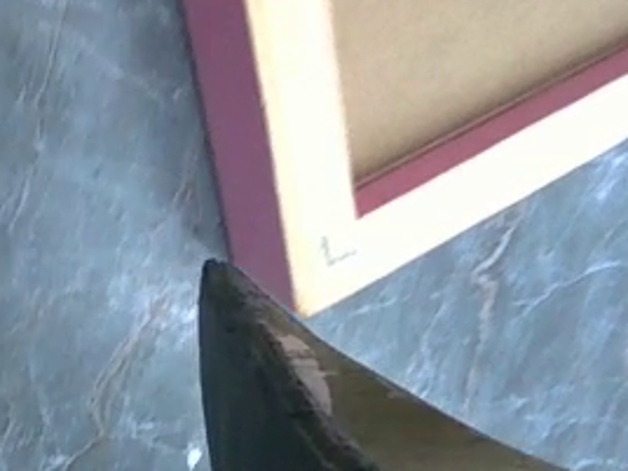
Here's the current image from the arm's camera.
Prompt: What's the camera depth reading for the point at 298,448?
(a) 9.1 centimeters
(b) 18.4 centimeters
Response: (a) 9.1 centimeters

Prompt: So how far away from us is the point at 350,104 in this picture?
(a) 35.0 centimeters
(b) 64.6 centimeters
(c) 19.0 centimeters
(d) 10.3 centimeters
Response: (c) 19.0 centimeters

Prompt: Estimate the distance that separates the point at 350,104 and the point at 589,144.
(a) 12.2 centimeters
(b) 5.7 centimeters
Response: (b) 5.7 centimeters

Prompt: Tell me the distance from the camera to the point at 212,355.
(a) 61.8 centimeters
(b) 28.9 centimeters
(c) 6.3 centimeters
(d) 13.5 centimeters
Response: (d) 13.5 centimeters

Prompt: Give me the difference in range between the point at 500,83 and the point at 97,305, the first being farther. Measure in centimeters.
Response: 2.9 centimeters.

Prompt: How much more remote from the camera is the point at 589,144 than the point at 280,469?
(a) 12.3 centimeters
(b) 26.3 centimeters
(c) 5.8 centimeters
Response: (a) 12.3 centimeters

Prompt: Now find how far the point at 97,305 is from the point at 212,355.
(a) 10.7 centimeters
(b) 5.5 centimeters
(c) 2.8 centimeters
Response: (b) 5.5 centimeters

